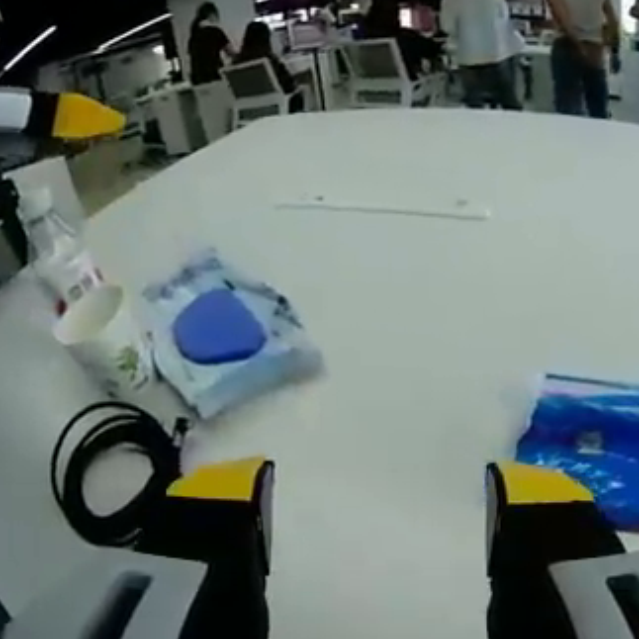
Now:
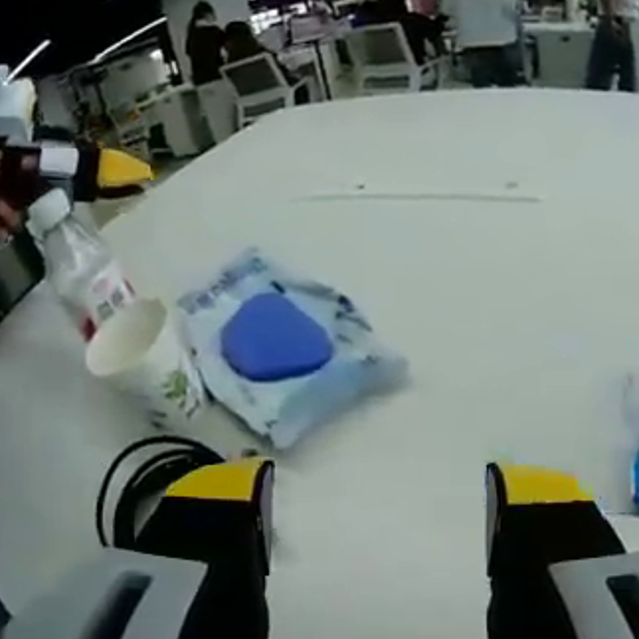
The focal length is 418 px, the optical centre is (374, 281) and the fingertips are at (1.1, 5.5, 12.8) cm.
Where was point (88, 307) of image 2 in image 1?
[61, 289]
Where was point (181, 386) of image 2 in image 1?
[132, 361]
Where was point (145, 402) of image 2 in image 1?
[102, 373]
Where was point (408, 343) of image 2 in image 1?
[335, 340]
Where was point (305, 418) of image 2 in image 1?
[229, 395]
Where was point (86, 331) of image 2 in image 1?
[58, 310]
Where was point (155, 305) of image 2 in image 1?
[117, 290]
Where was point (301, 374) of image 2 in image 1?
[235, 360]
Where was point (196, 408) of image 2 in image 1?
[145, 382]
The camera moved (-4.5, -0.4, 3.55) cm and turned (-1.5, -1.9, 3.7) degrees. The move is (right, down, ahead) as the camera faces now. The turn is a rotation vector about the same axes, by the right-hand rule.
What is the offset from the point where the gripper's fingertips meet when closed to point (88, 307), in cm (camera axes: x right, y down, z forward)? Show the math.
Match in image 1: (61, 289)
Lens distortion: too large to triangulate
Depth ≈ 24.8 cm
Right of the camera ≈ -20.6 cm
Down from the camera ≈ 1.9 cm
From the fingertips = (right, down, depth) - fingertips = (-20.6, 1.9, 24.8) - (1.1, 5.5, 12.8) = (-21.7, -3.6, 12.0) cm
Between the fingers? no
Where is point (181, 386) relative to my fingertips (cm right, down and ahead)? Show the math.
Match in image 1: (132, 361)
Lens distortion: too large to triangulate
Depth ≈ 25.2 cm
Right of the camera ≈ -13.0 cm
Down from the camera ≈ 7.1 cm
From the fingertips = (right, down, depth) - fingertips = (-13.0, 7.1, 25.2) - (1.1, 5.5, 12.8) = (-14.1, 1.6, 12.4) cm
Between the fingers? no
